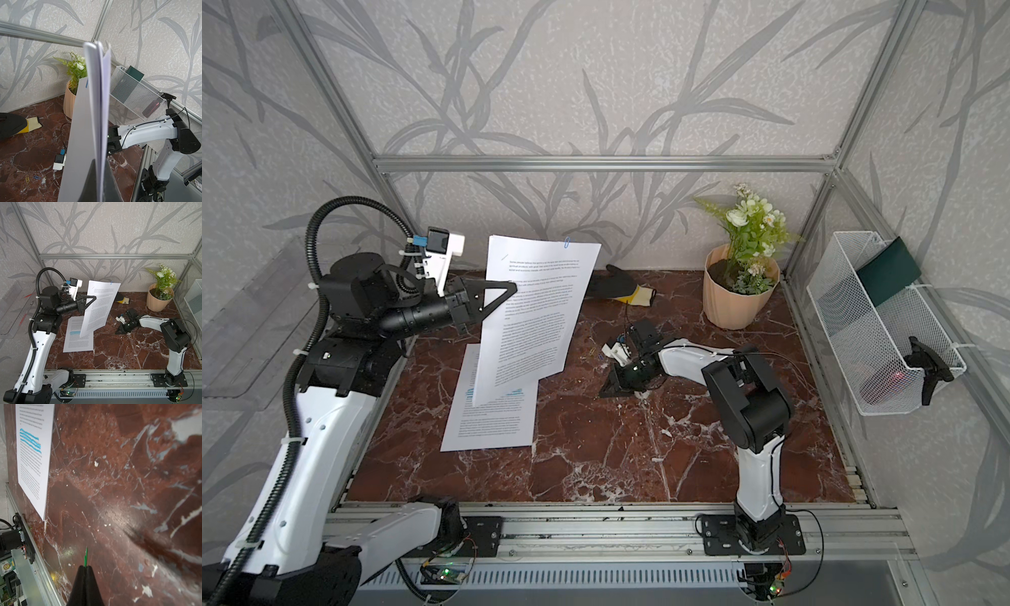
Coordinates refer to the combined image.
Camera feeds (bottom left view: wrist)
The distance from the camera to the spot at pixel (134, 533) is 112 millimetres.
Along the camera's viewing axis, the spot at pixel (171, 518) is 92 millimetres out.
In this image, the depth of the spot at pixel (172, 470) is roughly 87 millimetres.
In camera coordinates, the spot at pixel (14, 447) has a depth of 330 millimetres.
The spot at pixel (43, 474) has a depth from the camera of 216 millimetres.
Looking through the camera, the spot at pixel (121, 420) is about 104 millimetres away.
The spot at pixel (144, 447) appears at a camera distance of 96 millimetres.
